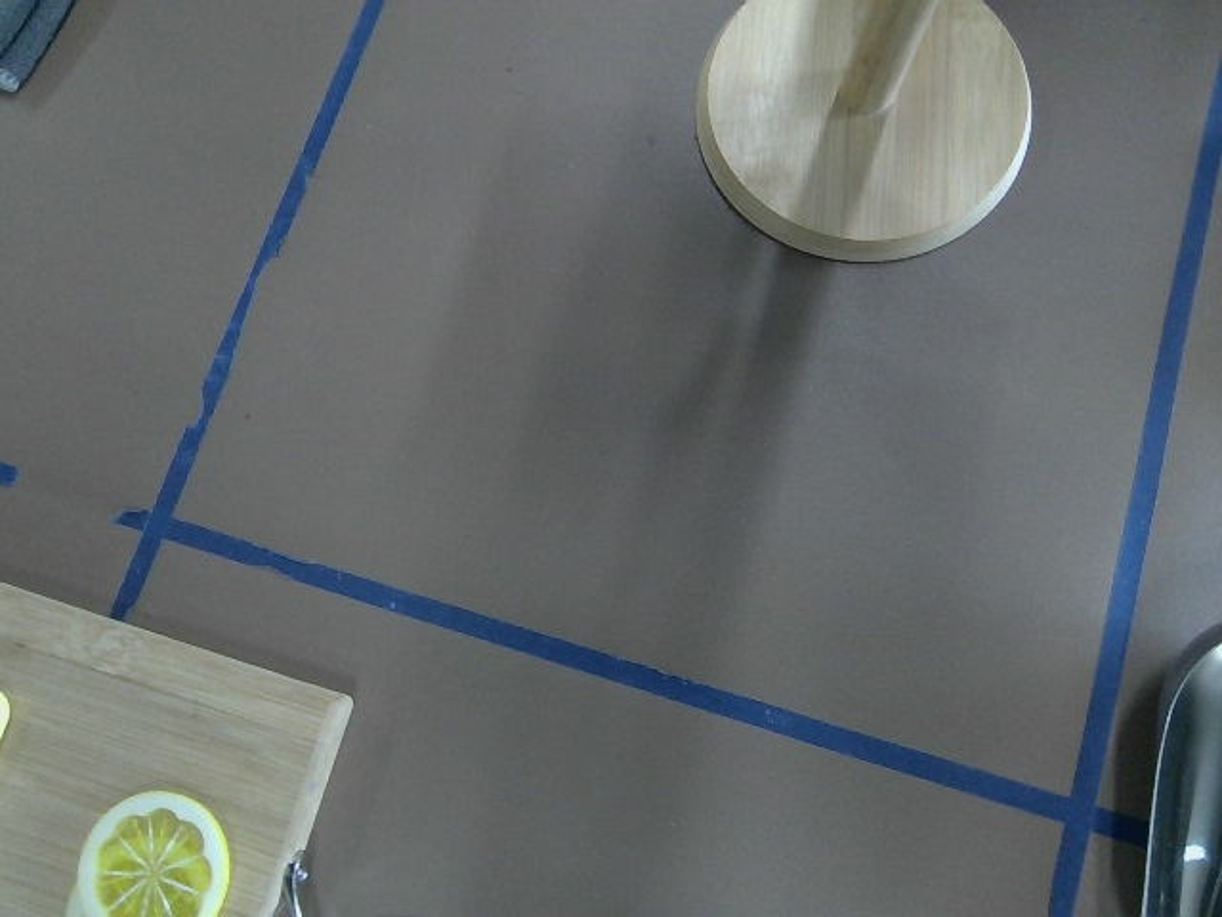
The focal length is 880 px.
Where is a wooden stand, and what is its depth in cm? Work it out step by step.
Pixel: (863, 125)
Opposite edges: (697, 130), (1030, 130)
Size in pixels = 1030 - 697 = 333 px
Actual size: about 14.8 cm
Depth = focal length * actual size / size in pixels = 880 * 14.8 / 333 = 39.1 cm
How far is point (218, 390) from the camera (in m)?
0.399
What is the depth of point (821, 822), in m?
0.349
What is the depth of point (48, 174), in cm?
42.7
